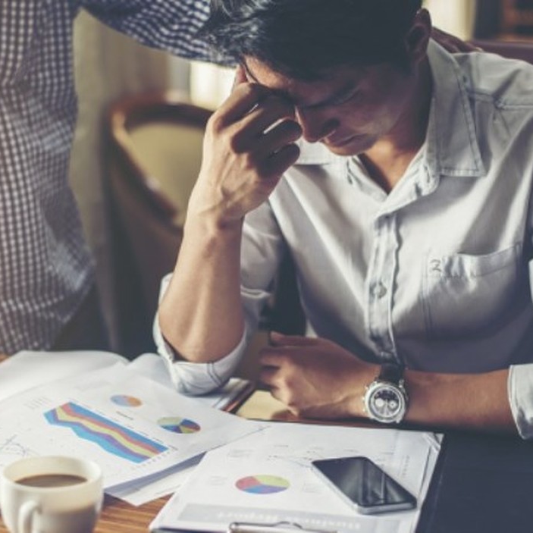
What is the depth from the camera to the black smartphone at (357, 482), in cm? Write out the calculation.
Edge pixels: (311, 463), (416, 507)
Real size parallel to the image plane ~ 12.4 cm
Size in pixels = sqrt((416 - 311)**2 + (507 - 463)**2) = 114 px
Focal length ~ 1070 px
Depth = focal length * real size / size in pixels = 1070 * 12.4 / 114 = 116.4 cm
